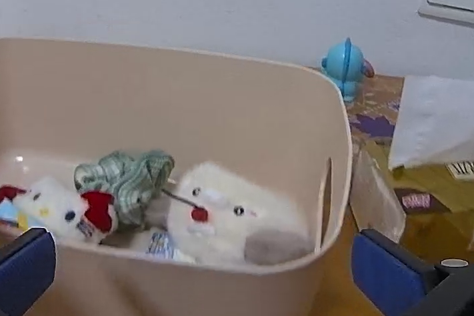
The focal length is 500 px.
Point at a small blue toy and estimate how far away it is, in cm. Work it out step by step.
Location: (345, 65)
Opposite edges: (331, 47), (360, 86)
Apparent size = sqrt((360 - 331)**2 + (86 - 47)**2) = 49 px
True size ~ 5.6 cm
Depth = focal length * true size / apparent size = 500 * 5.6 / 49 = 57.1 cm
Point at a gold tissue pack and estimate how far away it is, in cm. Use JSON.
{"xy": [469, 198], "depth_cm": 30.2}
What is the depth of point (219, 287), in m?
0.187
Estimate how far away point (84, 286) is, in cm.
20.1
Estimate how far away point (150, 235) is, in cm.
34.3
